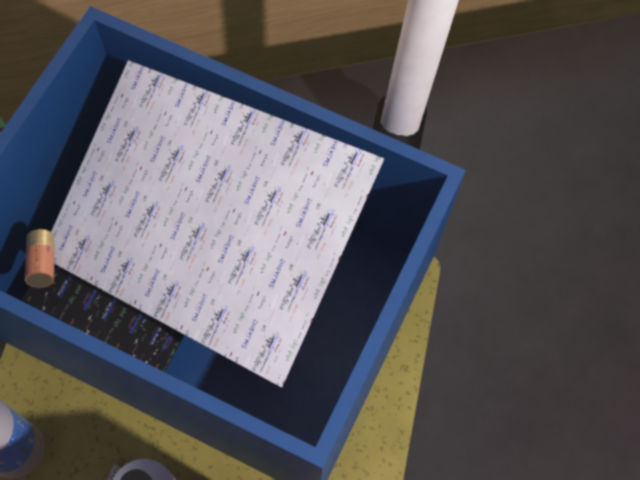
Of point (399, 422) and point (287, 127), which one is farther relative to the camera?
point (399, 422)

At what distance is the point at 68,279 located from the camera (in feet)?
3.11

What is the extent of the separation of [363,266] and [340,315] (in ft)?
0.21

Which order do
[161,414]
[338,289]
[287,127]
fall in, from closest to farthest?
[287,127] → [161,414] → [338,289]

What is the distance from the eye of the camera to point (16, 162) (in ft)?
2.95

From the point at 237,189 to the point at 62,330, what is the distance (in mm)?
195

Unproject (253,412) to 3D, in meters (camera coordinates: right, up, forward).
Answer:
(-0.070, -0.182, 0.998)

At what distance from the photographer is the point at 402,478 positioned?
97.8 cm

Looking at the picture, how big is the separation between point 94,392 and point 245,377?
161 mm

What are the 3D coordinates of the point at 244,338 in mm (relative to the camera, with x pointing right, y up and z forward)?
(-65, -85, 816)

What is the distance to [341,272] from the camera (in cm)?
105.9

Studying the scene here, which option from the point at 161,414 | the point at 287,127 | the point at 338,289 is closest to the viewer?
the point at 287,127

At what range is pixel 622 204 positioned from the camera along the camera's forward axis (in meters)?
1.10

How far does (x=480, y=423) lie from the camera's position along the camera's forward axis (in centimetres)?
100.4

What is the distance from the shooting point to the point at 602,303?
1057 mm

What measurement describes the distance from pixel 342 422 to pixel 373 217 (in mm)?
304

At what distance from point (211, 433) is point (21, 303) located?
21.6 cm

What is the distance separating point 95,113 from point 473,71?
1.518 ft

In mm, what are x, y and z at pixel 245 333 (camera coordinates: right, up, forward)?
(-64, -81, 816)

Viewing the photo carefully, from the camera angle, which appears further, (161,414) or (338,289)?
(338,289)

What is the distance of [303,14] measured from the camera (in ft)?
4.58

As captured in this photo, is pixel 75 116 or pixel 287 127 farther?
pixel 75 116

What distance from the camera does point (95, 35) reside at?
0.94 meters
